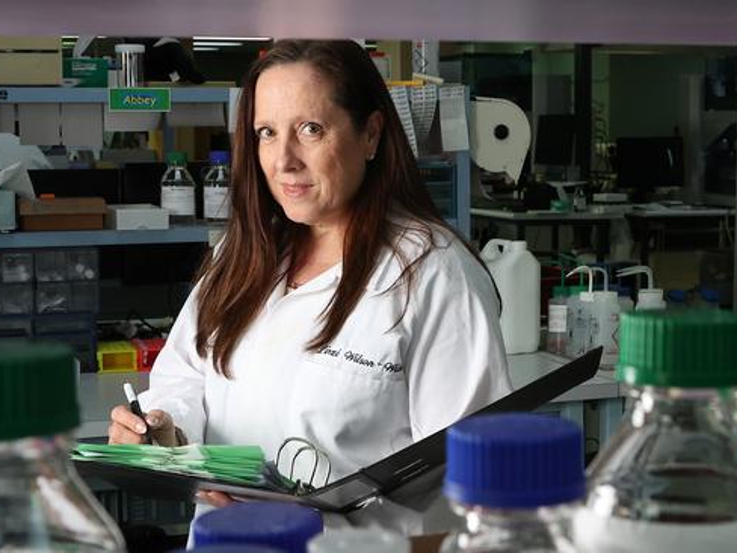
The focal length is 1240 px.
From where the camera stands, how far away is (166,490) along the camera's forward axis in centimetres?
145

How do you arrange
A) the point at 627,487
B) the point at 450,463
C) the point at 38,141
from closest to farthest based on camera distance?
the point at 450,463 → the point at 627,487 → the point at 38,141

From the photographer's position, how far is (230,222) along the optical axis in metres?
2.11

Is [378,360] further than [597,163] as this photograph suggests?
No

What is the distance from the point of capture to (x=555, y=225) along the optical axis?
29.6 ft

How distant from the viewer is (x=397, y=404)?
186 centimetres

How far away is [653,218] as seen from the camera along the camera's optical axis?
352 inches

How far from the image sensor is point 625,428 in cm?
60

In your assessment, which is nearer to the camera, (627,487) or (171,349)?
(627,487)

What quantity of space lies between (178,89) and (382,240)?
1.87 m

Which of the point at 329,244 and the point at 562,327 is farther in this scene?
the point at 562,327

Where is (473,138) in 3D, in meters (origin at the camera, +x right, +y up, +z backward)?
(0.34, 0.44, -4.01)

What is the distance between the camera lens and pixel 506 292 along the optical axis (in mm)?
3838

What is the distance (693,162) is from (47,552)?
31.9ft

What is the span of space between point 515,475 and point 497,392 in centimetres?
137

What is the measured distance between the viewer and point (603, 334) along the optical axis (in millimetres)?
3695

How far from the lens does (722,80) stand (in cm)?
962

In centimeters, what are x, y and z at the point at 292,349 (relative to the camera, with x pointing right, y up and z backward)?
(-12, -11, -189)

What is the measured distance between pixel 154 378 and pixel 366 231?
0.43 metres

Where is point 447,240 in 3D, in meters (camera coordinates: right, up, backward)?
(0.12, 0.06, -1.94)

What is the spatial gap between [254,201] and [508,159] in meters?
2.02

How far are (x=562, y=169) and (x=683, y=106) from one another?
132cm

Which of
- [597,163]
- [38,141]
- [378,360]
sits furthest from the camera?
[597,163]
